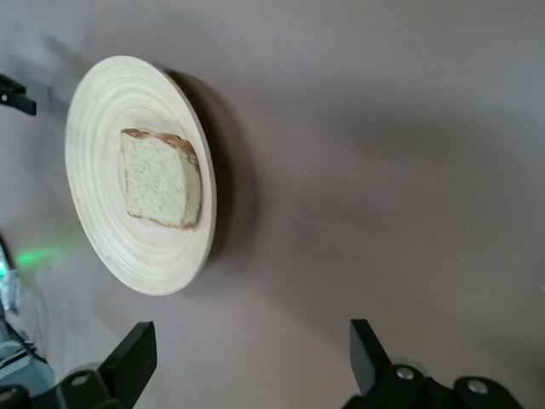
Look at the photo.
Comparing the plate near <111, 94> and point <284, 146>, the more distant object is the plate near <111, 94>.
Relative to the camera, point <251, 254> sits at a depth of 38.1 centimetres.
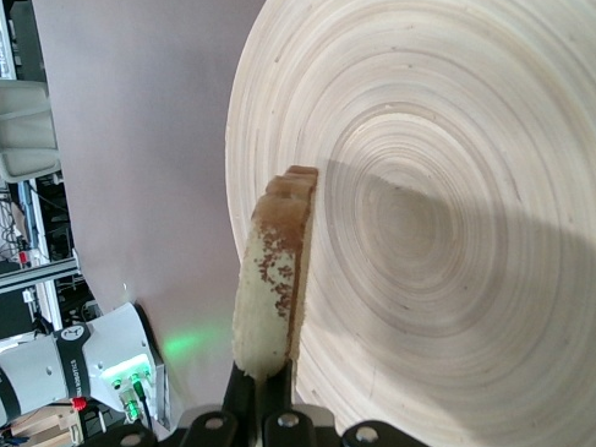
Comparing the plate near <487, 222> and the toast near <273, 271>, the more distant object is the plate.
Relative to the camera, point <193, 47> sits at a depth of 46.0 centimetres.
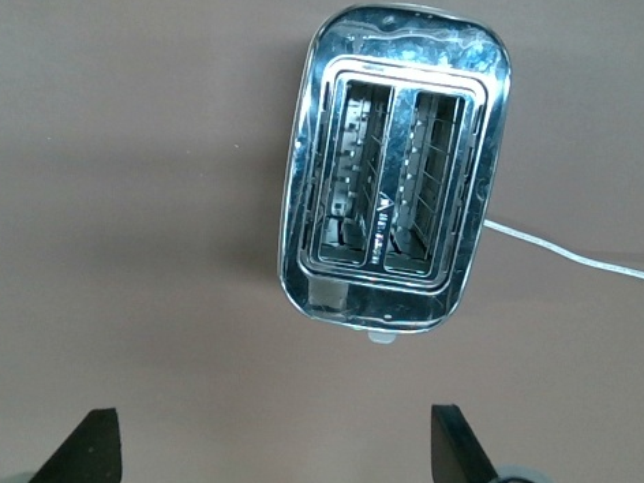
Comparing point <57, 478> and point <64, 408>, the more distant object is point <64, 408>.
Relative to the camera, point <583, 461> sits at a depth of 65.9 centimetres.
